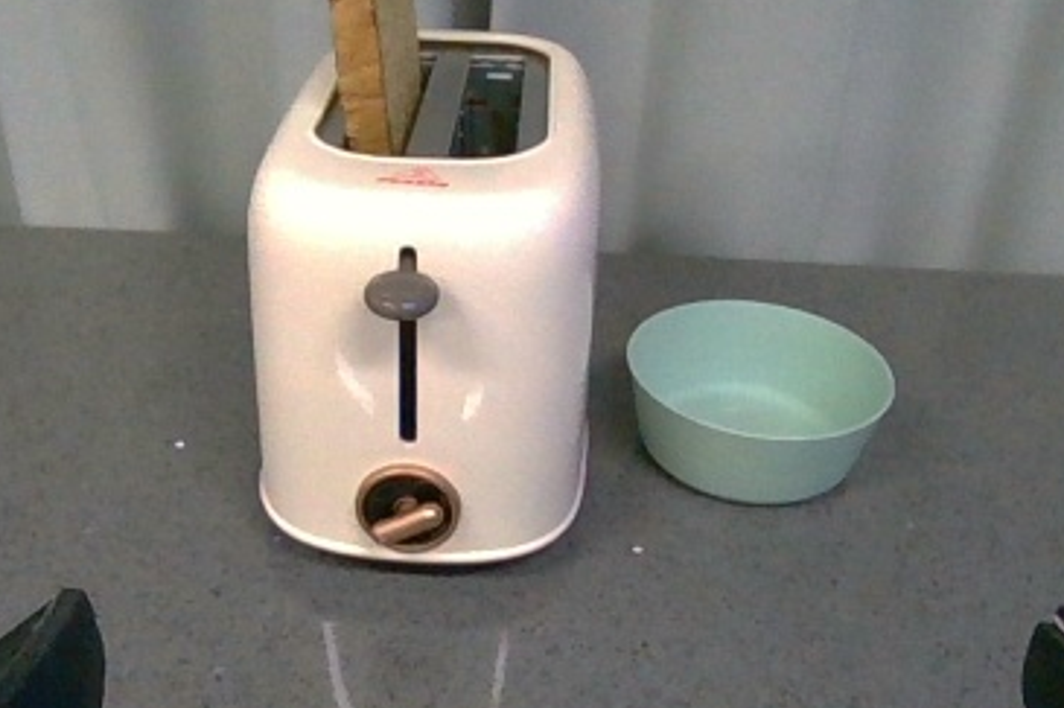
> Grasp planning: width of the toaster? [meters]
0.121
> Quick check: width of the mint-green bowl? [meters]
0.115
> How far is the toaster from me, looking through this camera? [meters]
0.379
> Camera distance of the mint-green bowl? [meters]
0.584
> Tell me how far it is between the toaster at x=424, y=278 and the mint-green bowl at x=759, y=400. [meters]
0.265
